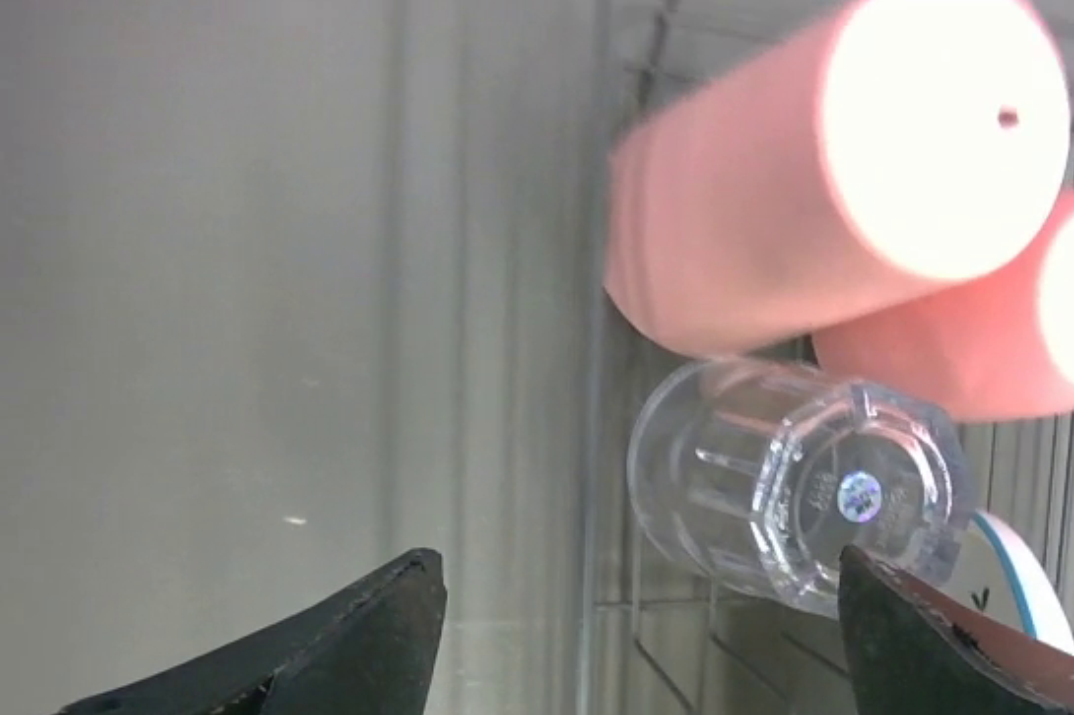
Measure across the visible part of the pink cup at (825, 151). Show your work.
True size ≈ 6.1 cm
Edge pixels: (788, 39), (878, 308)
Apparent size = √((878 - 788)² + (308 - 39)²) = 284 px
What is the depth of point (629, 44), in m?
0.284
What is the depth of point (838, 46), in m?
0.145
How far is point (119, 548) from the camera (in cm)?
25.8
